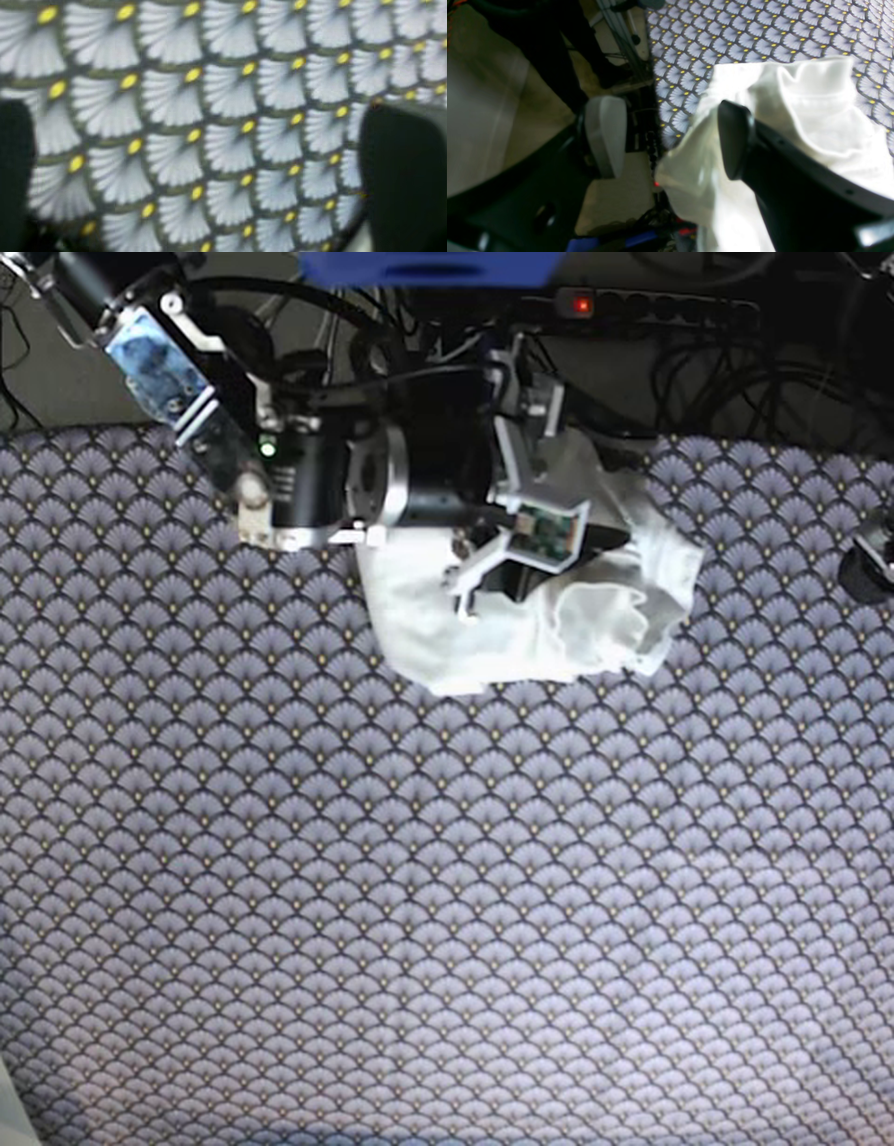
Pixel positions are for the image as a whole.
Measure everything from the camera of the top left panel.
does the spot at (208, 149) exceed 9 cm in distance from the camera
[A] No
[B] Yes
B
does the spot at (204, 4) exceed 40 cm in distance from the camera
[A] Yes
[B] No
B
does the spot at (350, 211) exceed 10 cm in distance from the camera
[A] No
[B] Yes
B
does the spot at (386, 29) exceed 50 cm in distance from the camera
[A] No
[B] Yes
A
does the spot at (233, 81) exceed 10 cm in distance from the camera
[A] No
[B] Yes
B
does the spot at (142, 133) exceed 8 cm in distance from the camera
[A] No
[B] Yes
B
